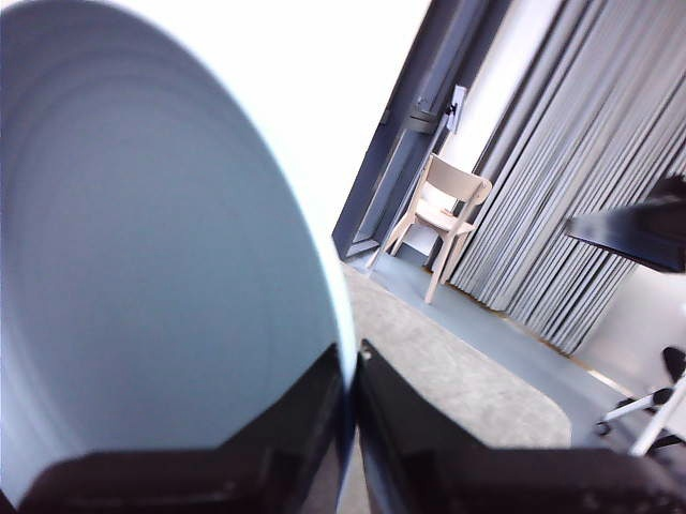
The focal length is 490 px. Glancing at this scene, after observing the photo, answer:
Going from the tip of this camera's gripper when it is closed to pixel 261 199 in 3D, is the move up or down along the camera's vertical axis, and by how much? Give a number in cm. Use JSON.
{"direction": "up", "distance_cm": 4.7}

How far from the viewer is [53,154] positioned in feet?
0.554

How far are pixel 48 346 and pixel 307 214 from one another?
0.469 ft

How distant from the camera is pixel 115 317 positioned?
181 millimetres

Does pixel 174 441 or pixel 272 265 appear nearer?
pixel 272 265

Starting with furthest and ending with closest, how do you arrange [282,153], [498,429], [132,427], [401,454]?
[498,429], [132,427], [282,153], [401,454]

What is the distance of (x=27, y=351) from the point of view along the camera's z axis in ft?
0.655

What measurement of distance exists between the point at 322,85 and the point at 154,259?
1.113m

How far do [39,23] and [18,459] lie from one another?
0.542 ft

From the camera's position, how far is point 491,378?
2.615ft

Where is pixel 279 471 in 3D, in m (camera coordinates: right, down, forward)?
(-0.009, 0.027, 0.061)

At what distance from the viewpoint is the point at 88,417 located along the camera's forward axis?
0.195 metres

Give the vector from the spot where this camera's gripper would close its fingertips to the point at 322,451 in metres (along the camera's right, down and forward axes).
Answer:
(-0.006, 0.006, -0.033)

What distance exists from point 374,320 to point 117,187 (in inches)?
25.95

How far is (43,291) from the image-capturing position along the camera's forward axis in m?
0.190

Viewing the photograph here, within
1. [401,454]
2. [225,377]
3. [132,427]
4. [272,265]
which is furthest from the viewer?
[132,427]

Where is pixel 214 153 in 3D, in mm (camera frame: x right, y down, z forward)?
(-40, -31, 145)

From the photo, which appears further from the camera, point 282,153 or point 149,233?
point 149,233

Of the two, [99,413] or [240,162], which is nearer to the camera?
[240,162]

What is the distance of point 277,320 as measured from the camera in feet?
0.493

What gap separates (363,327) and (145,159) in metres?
0.633

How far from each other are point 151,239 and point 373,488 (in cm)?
11.0

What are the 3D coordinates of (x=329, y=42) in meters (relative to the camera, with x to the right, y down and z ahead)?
(-0.050, -0.502, 1.136)

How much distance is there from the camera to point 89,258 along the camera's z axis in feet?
0.585

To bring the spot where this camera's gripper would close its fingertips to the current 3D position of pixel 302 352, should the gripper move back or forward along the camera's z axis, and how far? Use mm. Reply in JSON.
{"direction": "forward", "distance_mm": 24}

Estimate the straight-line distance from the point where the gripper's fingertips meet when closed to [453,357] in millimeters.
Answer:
717

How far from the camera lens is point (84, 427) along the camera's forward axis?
196 mm
